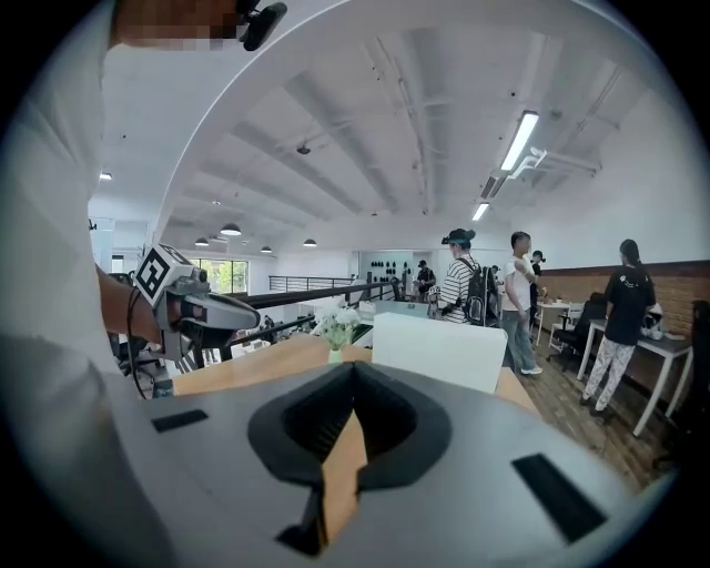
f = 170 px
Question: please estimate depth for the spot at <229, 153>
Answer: I'd estimate 253.1 centimeters.

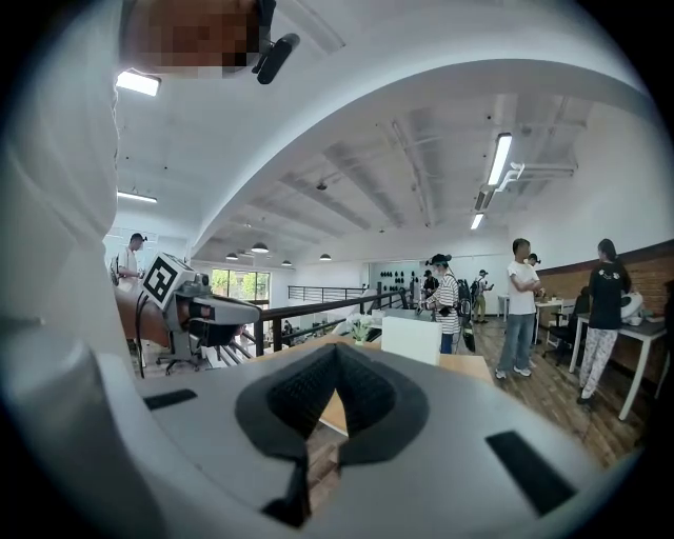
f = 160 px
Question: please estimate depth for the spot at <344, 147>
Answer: I'd estimate 252.3 centimeters.

